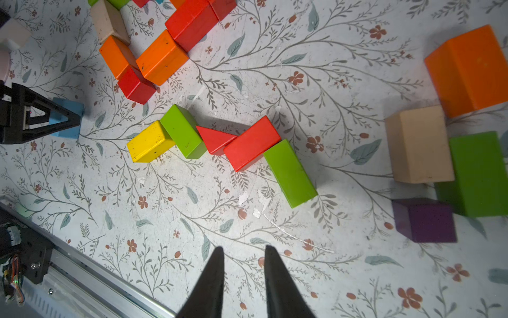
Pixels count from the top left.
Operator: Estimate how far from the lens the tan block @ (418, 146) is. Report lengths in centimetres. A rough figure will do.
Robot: 15 cm
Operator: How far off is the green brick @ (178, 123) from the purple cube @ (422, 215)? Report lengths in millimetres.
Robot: 255 mm
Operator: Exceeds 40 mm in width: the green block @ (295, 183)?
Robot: no
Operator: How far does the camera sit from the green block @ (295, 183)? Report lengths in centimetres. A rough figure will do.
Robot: 18 cm
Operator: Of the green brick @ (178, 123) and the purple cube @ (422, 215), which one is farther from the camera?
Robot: the green brick
